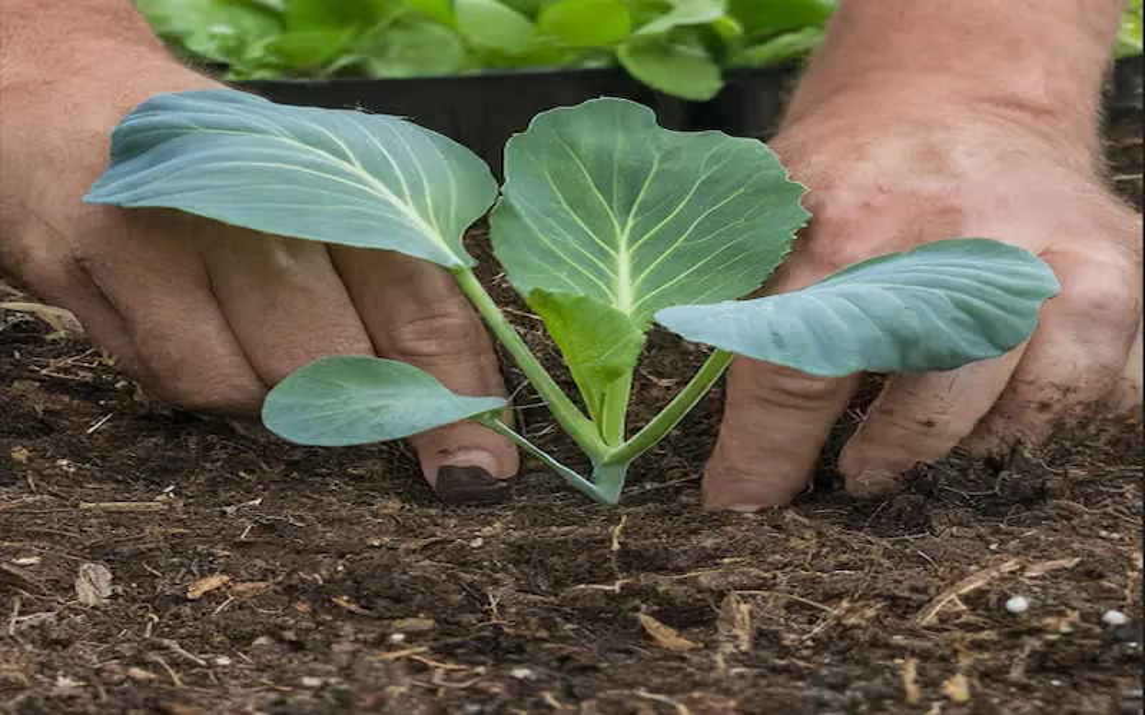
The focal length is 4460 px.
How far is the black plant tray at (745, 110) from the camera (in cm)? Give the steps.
Endpoints: (242, 88), (1140, 88)
Real span: about 19.1 cm
Span in pixels = 1140 - 242 = 898 px
Depth = focal length * real span / span in pixels = 4460 * 19.1 / 898 = 94.9 cm
